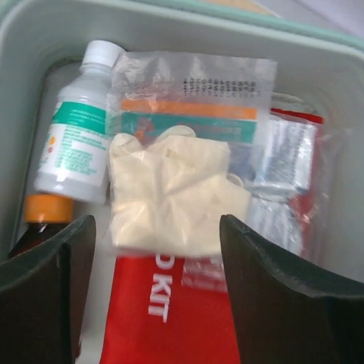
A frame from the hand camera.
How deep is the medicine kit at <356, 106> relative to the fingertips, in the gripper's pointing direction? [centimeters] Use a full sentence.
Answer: The along-axis distance from the fingertips to the medicine kit at <356, 106> works out to 8.5 centimeters.
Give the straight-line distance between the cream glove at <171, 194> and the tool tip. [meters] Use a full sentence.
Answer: From the fingertips, the distance to the cream glove at <171, 194> comes to 0.049 meters.
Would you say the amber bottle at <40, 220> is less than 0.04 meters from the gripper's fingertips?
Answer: no
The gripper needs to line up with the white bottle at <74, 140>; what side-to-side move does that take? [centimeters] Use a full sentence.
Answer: For the fingers to line up with the white bottle at <74, 140>, the hand should shift 4.8 centimeters to the left.
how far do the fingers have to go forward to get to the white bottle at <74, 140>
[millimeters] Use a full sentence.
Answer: The forward offset of the white bottle at <74, 140> from the gripper's fingertips along the gripper's axis is 56 millimeters.
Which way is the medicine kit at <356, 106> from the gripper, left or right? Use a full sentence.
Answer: The medicine kit at <356, 106> is positioned to the gripper's right.
